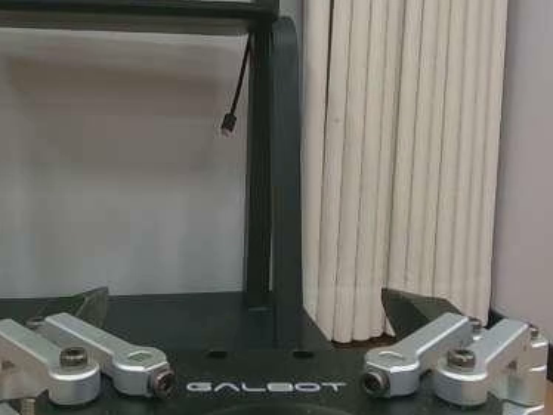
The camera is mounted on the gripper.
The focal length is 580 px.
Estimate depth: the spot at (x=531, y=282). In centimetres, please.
109.3 centimetres
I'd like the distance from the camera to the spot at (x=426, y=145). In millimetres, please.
1059 millimetres
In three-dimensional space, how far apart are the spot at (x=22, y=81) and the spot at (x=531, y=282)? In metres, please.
0.971 metres
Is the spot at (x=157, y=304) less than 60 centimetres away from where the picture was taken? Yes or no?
no
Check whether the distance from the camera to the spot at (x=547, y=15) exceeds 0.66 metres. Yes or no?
yes
